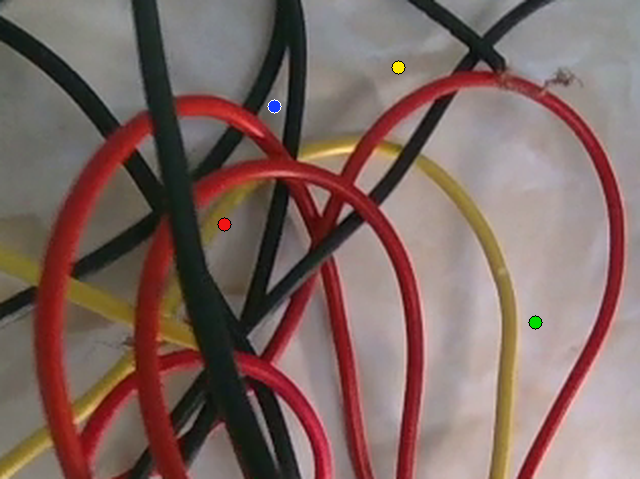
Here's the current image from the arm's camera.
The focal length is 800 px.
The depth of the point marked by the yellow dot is 0.161 meters.
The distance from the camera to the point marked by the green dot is 0.178 meters.
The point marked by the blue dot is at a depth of 0.150 meters.
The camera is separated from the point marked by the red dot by 0.145 meters.
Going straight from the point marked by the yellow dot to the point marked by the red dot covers 0.048 meters.
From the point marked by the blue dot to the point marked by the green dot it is 0.077 meters.
